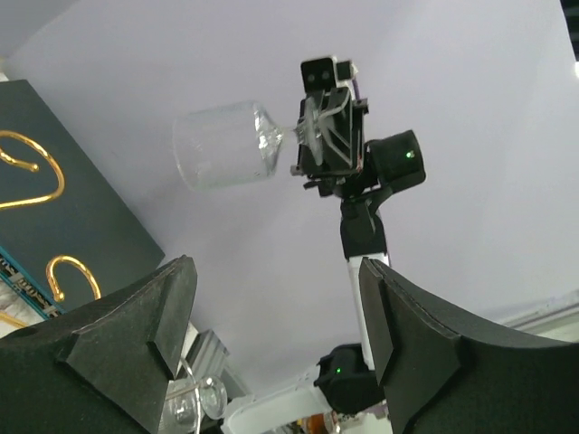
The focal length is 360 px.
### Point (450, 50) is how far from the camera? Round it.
Estimated at 62 centimetres.

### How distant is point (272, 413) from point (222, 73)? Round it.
Roughly 62 centimetres.

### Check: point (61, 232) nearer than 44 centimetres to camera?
No.

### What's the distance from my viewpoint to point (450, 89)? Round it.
I'd say 64 centimetres.

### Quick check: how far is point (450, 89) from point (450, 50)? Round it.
Approximately 7 centimetres.

